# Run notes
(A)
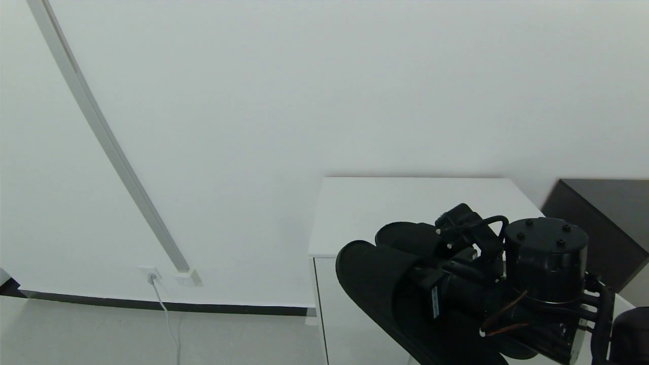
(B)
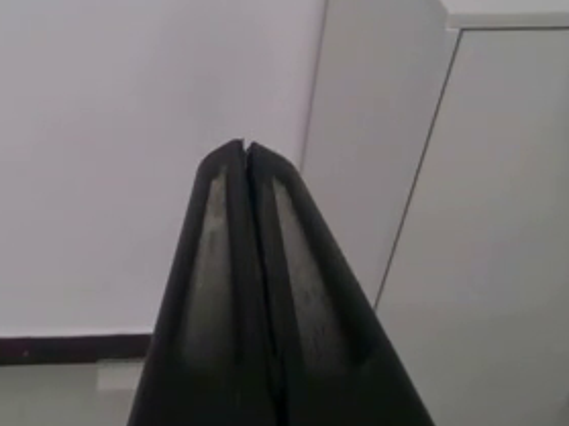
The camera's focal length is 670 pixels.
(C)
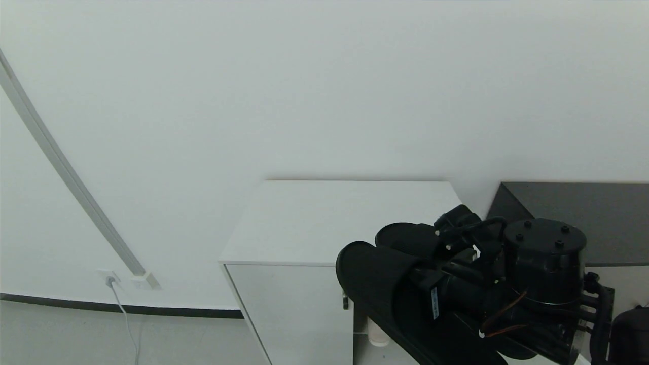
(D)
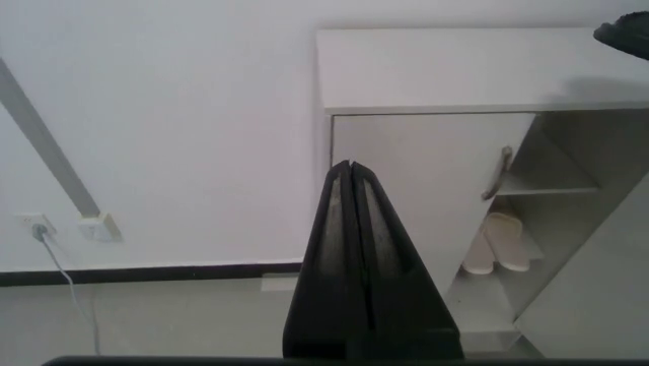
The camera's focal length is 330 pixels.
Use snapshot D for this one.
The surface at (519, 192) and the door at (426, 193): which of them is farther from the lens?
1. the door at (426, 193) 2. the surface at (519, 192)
2
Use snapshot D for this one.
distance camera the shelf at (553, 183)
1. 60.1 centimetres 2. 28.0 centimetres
1
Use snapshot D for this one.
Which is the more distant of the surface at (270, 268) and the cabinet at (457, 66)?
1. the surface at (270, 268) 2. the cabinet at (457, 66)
1
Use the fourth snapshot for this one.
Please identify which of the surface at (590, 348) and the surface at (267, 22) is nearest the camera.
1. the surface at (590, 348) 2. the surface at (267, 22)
2
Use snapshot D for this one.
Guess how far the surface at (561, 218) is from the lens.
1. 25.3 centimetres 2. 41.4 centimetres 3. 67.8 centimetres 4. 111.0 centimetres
3
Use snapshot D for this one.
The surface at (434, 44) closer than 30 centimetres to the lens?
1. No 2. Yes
1
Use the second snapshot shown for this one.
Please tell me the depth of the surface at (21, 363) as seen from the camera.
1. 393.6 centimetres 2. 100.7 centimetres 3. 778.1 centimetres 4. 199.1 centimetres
2
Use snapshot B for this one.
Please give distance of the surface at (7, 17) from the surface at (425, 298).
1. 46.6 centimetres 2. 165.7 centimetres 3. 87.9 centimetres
1
